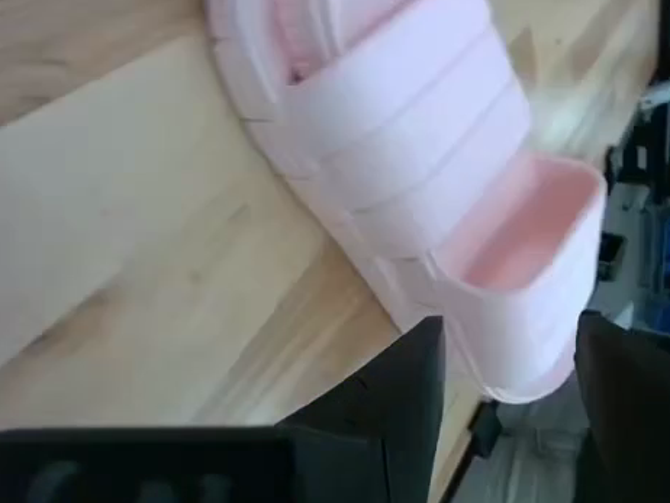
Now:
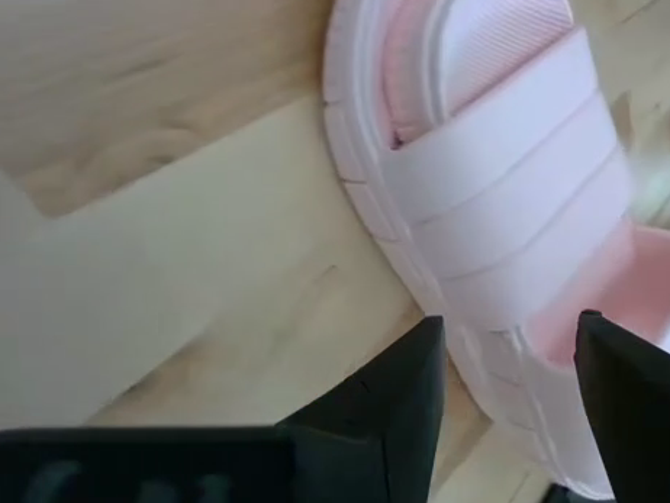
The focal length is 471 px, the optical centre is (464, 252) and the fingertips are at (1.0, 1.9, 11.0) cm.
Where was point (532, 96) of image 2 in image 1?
[426, 30]
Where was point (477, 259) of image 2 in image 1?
[384, 191]
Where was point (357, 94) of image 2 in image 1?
[247, 31]
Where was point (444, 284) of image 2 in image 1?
[356, 218]
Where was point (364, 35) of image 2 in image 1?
out of view
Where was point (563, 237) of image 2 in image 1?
[464, 166]
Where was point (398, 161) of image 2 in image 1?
[297, 98]
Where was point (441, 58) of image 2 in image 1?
out of view
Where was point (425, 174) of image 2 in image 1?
[325, 109]
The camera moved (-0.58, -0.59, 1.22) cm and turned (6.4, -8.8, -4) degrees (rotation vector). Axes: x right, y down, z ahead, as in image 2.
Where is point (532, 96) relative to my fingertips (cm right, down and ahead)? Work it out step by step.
In image 1: (426, 30)
Lens distortion: small, but the point shifts too little to triangulate reliably
Depth ≈ 15.2 cm
Right of the camera = (x - centre x) * depth / focal length = (532 - 464) * 15.2 / 471 = 2.2 cm
Down from the camera = (y - centre y) * depth / focal length = (96 - 252) * 15.2 / 471 = -5.0 cm
Offset = (right, down, depth) - fingertips = (2.2, -5.0, 15.2) - (1.0, 1.9, 11.0) = (1.2, -6.9, 4.2) cm
Is that point where the fingertips would close? no
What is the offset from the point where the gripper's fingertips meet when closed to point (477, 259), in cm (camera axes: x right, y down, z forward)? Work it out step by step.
In image 1: (384, 191)
Lens distortion: small
Corrected for the turn = (384, 191) rotated by (-6.4, 8.8, 4) degrees = (460, 242)
Shift in x = 460 - 477 = -17 px
Pixels from centre = 460 - 464 = -4 px
Depth = (focal length * move right - pixels from centre * move ahead) / shift = (471 * (-0.58) - (-4) * 1.22) / (-17) = (-273.18 - (-4.88)) / (-17) = -268.3 / (-17) = 15.8 cm
Right of the camera = (x - centre x) * depth / focal length = (477 - 464) * 15.8 / 471 = 0.4 cm
Down from the camera = (y - centre y) * depth / focal length = (259 - 252) * 15.8 / 471 = 0.2 cm
Offset = (right, down, depth) - fingertips = (0.4, 0.2, 15.8) - (1.0, 1.9, 11.0) = (-0.6, -1.7, 4.8) cm
Is that point where the fingertips would close? no
